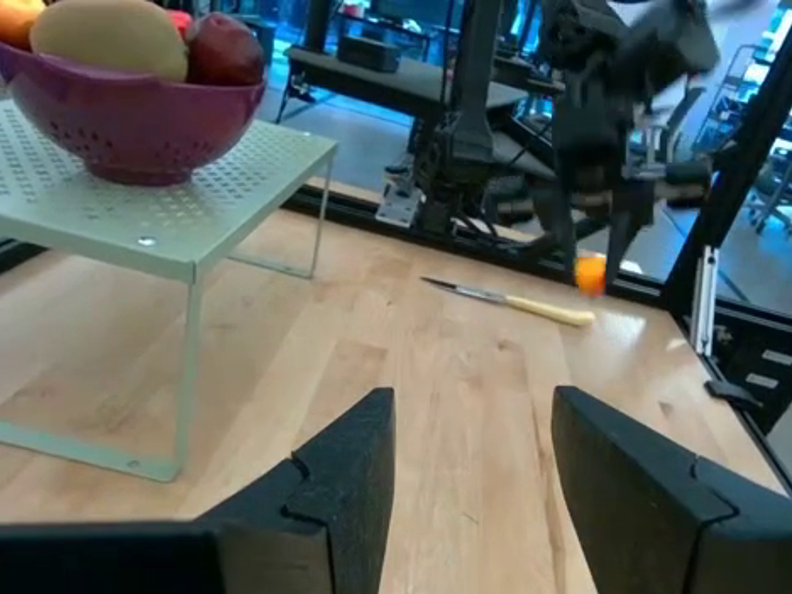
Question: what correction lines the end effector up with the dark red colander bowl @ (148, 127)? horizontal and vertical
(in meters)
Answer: 0.16 m left, 0.05 m up.

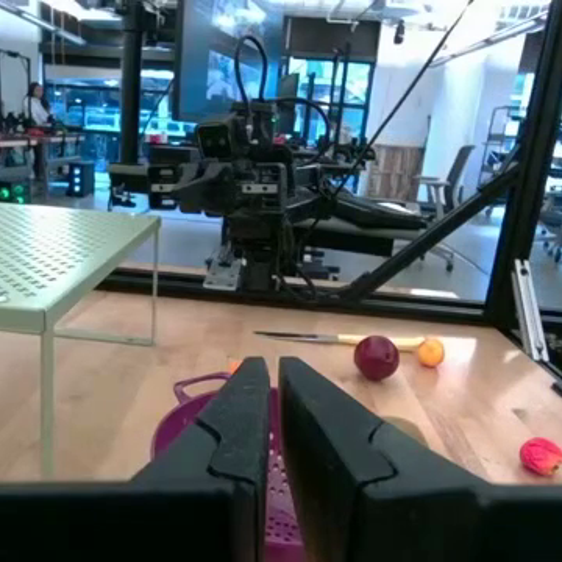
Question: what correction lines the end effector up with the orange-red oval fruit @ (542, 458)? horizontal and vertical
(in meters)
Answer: 0.25 m right, 0.21 m down.

